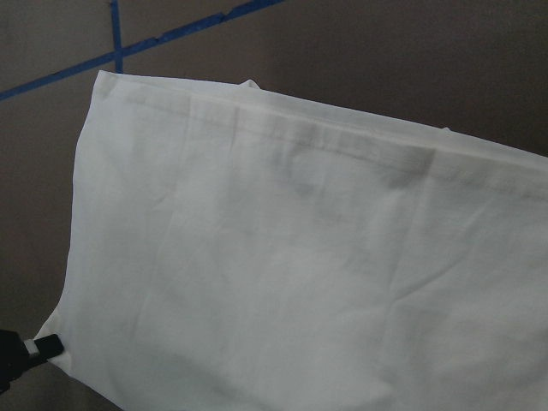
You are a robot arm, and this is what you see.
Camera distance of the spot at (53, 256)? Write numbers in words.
four hundred thirty-nine millimetres
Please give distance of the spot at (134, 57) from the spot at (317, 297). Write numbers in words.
two hundred ninety-one millimetres
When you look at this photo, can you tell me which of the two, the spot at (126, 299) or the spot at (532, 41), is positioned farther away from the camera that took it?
the spot at (126, 299)
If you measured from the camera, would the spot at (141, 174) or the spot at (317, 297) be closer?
the spot at (317, 297)
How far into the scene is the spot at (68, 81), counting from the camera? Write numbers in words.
four hundred thirty-one millimetres
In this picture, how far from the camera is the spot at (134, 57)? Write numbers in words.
three hundred ninety-four millimetres
